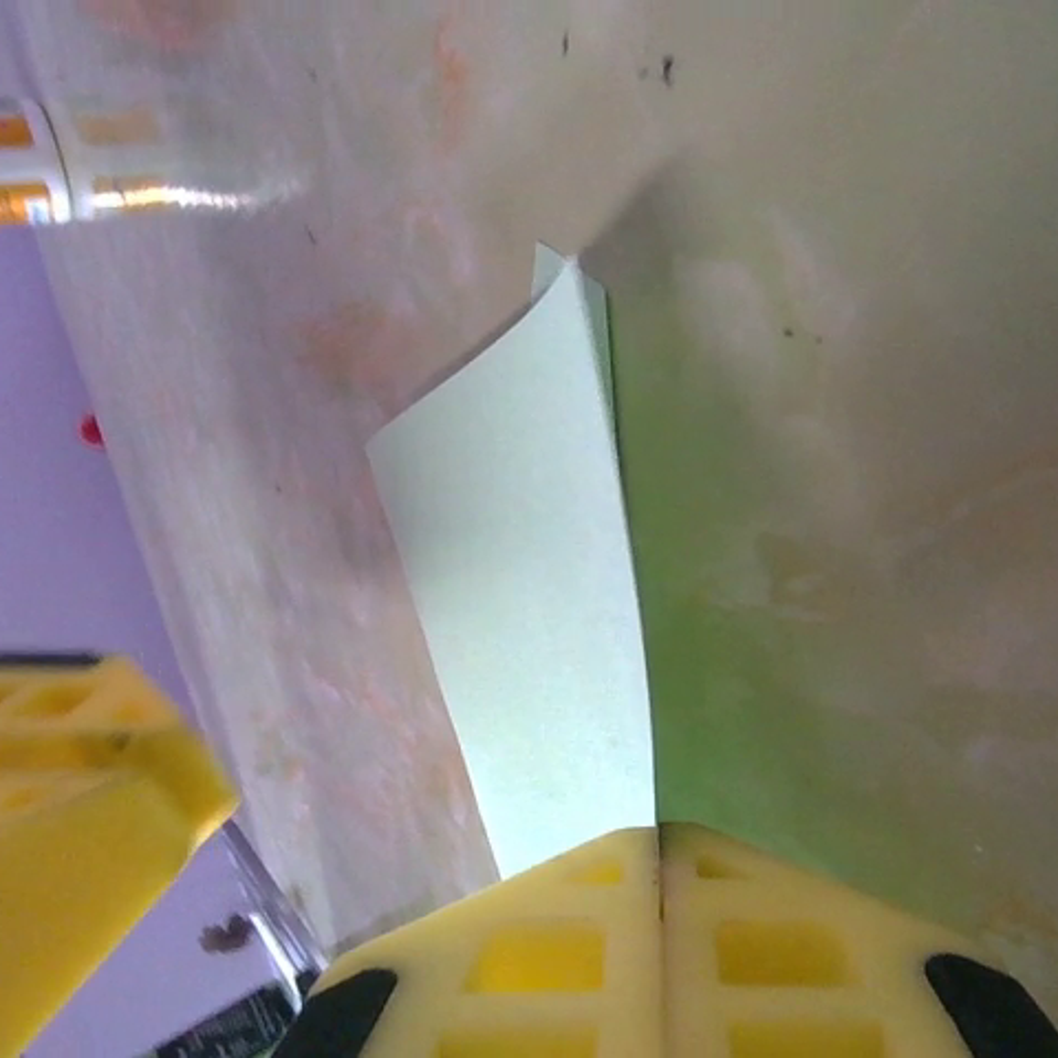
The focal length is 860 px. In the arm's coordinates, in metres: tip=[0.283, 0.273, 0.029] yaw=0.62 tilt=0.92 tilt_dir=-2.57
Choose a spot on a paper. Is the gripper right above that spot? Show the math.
Paper: pixel (523, 596)
Spot straight below the gripper: (770, 800)
Offset right in the picture ~ -0.052 m
Offset up in the picture ~ 0.008 m
Picture right, in the arm's axes = (cos(yaw), sin(yaw)) = (cos(0.62), sin(0.62)) = (0.814, 0.581)
Picture up, in the arm's axes = (-sin(yaw), cos(yaw)) = (-0.581, 0.814)
Move = offset right * picture right + offset up * picture up = -0.052 * (0.814, 0.581) + 0.008 * (-0.581, 0.814) = (-0.047, -0.024) m
Target = tip + move = (0.283, 0.273) + (-0.047, -0.024) = (0.236, 0.249) m
Length of the move = sqrt((-0.047)**2 + (-0.024)**2) = 0.053 m
Lined up (within 0.02 m)? 0.053 >= 0.02, so no
